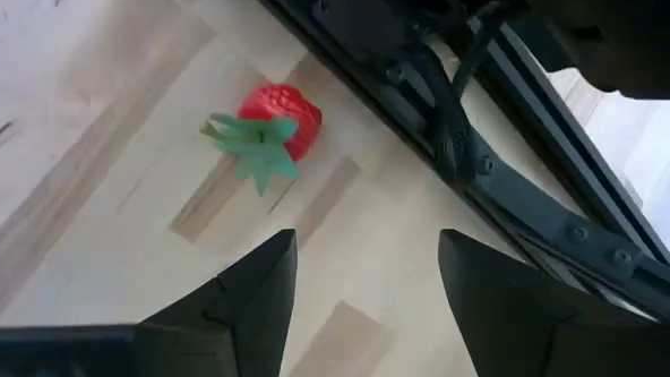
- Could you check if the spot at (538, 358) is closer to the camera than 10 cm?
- yes
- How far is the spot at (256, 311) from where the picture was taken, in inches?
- 2.5 in
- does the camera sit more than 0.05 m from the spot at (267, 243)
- yes
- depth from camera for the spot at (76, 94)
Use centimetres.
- 13.4 cm
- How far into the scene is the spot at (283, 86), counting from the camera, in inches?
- 6.1 in
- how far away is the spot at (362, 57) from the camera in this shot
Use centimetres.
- 12.6 cm
